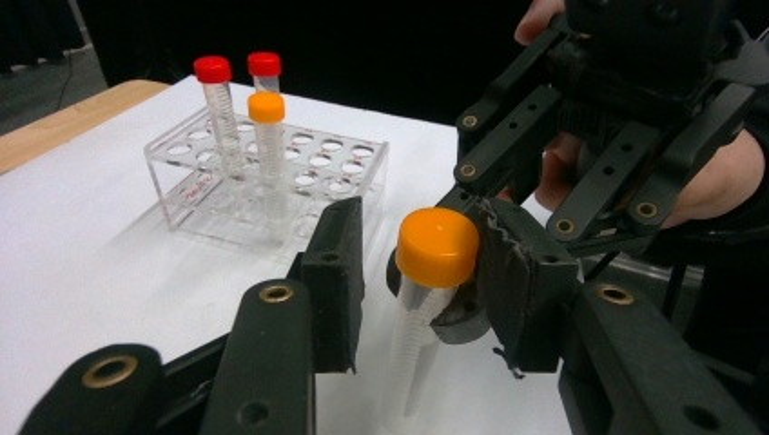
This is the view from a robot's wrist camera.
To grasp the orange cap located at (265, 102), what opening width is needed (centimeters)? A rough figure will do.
2
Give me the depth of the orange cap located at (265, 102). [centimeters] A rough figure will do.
23
